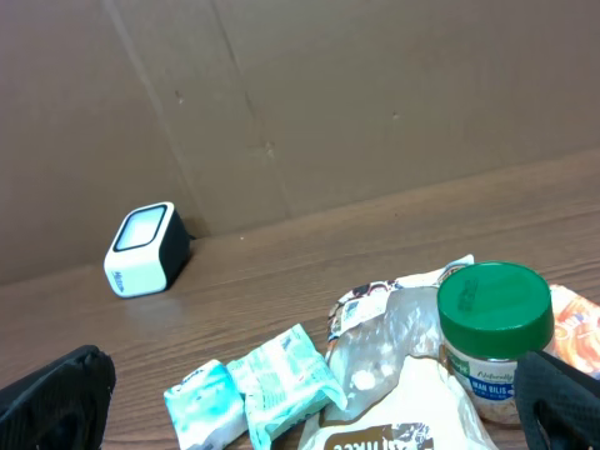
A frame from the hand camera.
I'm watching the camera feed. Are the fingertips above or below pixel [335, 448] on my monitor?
above
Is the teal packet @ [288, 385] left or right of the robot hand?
left
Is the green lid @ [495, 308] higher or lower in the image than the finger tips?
higher
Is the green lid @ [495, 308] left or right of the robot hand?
right
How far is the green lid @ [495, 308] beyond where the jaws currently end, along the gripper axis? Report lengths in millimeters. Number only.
122
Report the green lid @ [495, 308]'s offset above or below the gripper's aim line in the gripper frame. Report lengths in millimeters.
down: 71
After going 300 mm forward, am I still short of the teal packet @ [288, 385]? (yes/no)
no
